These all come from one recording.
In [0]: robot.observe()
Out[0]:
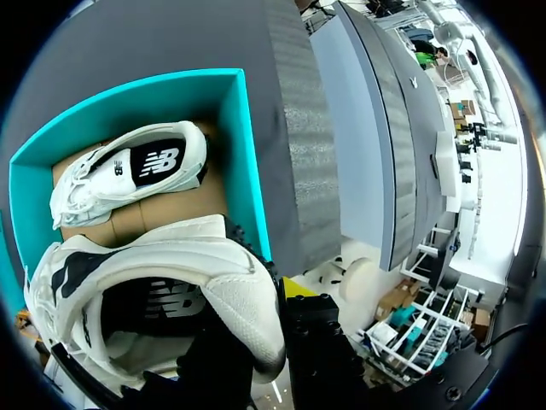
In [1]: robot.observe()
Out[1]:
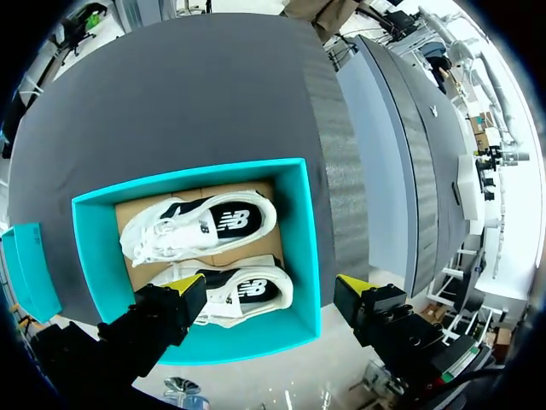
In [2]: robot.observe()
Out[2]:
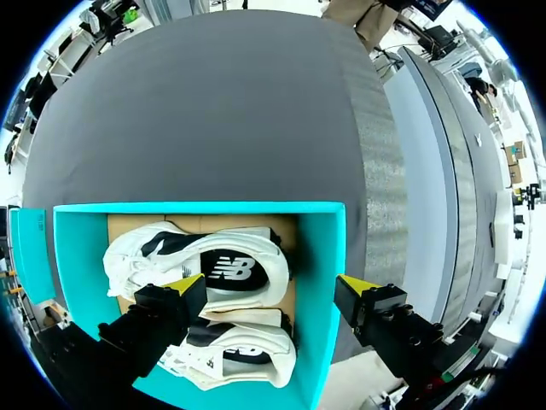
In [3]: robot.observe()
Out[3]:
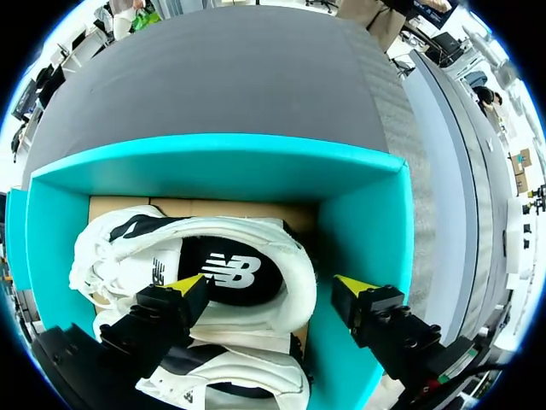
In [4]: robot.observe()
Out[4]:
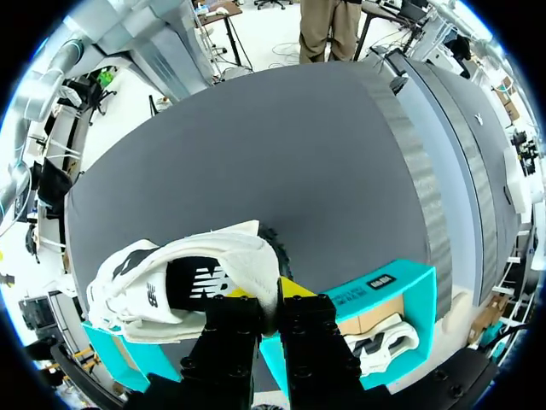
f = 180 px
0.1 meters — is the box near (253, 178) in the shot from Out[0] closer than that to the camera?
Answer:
No.
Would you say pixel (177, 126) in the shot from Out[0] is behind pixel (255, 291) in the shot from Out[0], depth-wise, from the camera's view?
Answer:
Yes.
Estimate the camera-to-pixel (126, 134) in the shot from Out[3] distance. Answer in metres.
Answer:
0.205 meters.
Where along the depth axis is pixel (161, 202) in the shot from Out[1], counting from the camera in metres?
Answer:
0.275 meters.
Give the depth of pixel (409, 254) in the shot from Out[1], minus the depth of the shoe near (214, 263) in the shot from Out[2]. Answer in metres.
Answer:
0.353 meters.
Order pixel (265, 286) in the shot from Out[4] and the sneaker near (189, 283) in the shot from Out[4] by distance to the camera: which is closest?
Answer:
Pixel (265, 286) in the shot from Out[4].
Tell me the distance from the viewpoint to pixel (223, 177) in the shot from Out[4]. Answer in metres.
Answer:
0.426 meters.
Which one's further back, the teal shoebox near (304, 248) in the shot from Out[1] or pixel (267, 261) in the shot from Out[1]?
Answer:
Pixel (267, 261) in the shot from Out[1].
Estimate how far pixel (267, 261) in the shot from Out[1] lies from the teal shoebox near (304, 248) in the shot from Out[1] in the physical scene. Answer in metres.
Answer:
0.099 meters.
